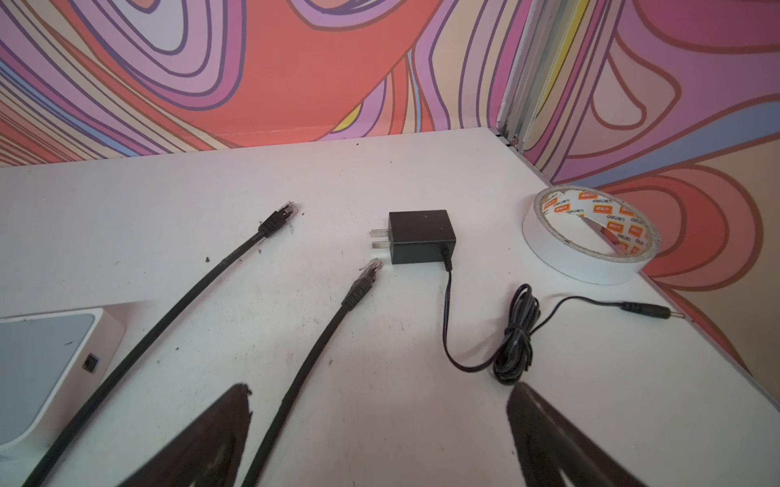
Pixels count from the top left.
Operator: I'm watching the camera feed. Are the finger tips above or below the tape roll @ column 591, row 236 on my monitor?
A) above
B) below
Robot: B
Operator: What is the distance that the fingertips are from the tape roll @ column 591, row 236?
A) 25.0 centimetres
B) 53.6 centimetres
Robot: A
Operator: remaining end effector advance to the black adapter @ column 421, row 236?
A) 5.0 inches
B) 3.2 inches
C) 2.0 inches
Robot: A
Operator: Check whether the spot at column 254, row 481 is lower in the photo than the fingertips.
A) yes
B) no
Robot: A
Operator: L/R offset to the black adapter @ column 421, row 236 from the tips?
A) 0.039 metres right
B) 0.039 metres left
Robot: A
